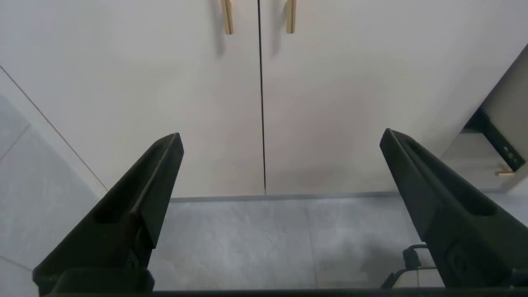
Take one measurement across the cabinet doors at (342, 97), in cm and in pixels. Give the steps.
Physical span ≈ 39.1 cm
Endpoints: (263, 97), (484, 97)
Apparent span = 484 − 263 = 221 px
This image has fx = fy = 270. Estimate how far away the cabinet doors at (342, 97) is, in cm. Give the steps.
Depth = focal length × physical span ÷ apparent span = 270 × 39.1 ÷ 221 = 47.8 cm
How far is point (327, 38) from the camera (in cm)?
37.4
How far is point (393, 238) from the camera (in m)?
0.710
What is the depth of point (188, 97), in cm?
44.1
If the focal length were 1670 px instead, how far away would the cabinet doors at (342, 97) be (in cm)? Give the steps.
Depth = focal length × physical span ÷ apparent span = 1670 × 39.1 ÷ 221 = 295.5 cm
